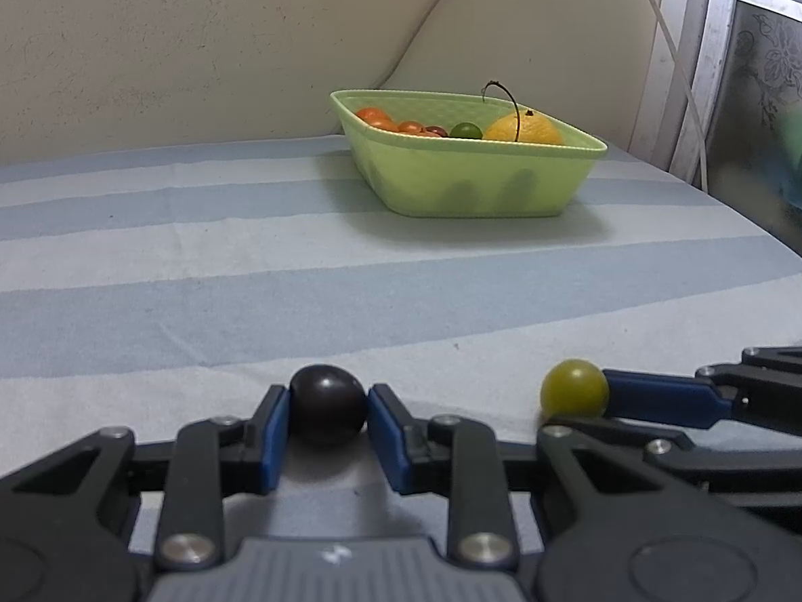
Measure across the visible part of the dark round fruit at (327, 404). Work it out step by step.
Actual span ≈ 2.5 cm
Opposite edges: (327, 364), (328, 446)
Apparent span = √((328 − 327)² + (446 − 364)²) = 82 px
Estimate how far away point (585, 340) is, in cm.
20.6
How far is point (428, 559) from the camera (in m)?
0.055
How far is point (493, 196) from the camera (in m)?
0.292
